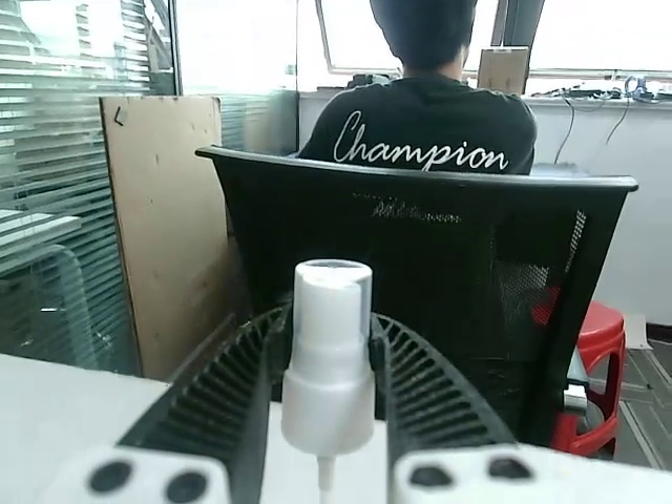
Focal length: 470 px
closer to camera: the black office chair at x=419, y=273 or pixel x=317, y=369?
Pixel x=317, y=369

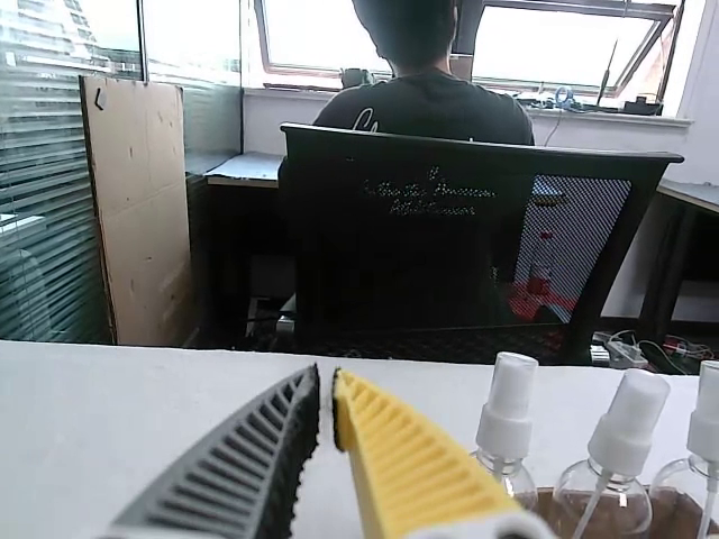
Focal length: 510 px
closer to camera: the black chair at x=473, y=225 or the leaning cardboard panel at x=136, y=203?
The black chair

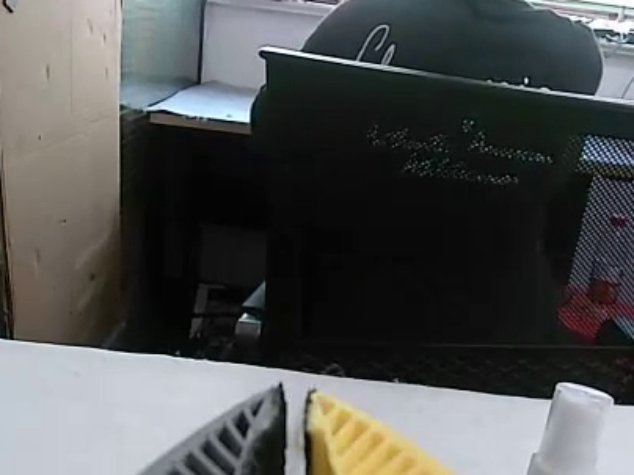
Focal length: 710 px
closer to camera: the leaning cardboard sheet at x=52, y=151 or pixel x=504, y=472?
Pixel x=504, y=472

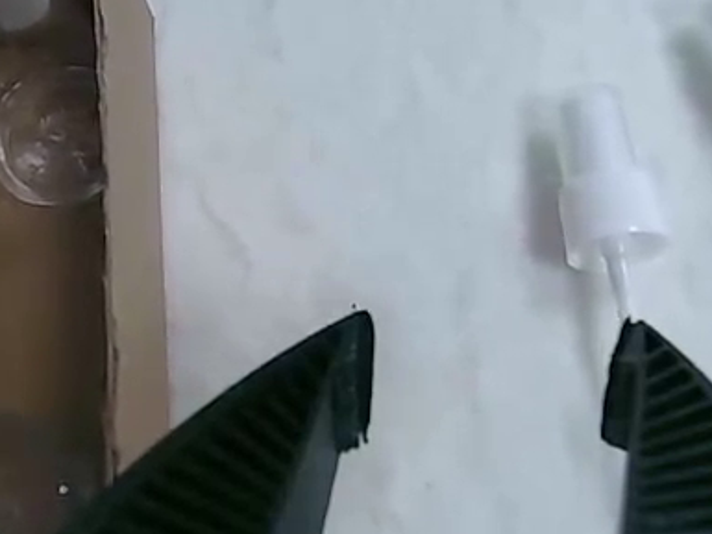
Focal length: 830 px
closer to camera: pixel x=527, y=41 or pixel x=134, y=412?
Pixel x=134, y=412

